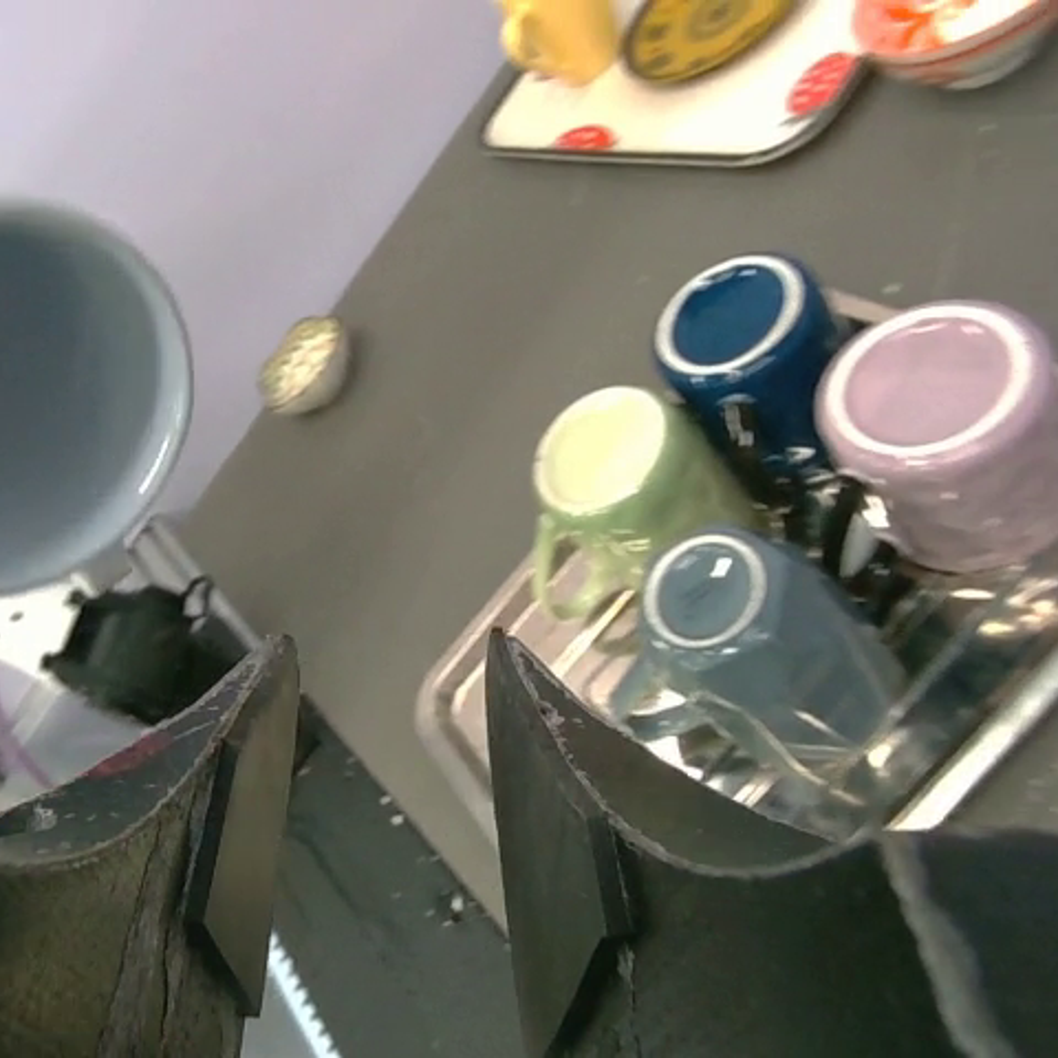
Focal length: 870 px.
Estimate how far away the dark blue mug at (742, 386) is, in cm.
42.0
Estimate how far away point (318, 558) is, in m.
0.69
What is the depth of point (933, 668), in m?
0.37
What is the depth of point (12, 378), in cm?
19.2
